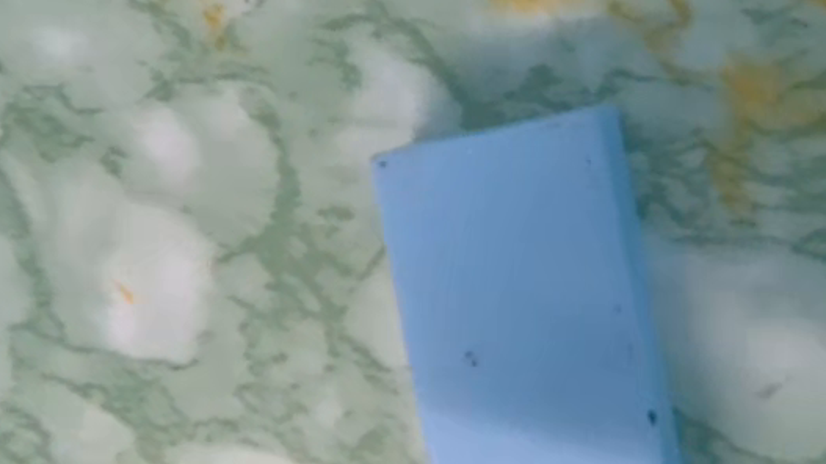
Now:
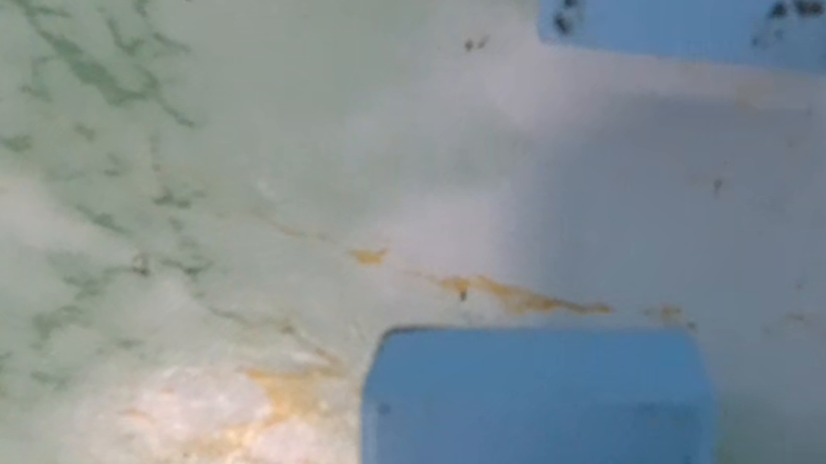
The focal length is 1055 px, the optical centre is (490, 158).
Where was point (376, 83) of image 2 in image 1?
out of view
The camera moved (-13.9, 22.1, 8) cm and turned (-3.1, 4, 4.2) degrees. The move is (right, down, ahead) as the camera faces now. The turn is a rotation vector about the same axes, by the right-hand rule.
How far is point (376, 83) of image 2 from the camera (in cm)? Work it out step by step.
Match in image 1: out of view, so can't triangulate
Depth ≈ 11.5 cm
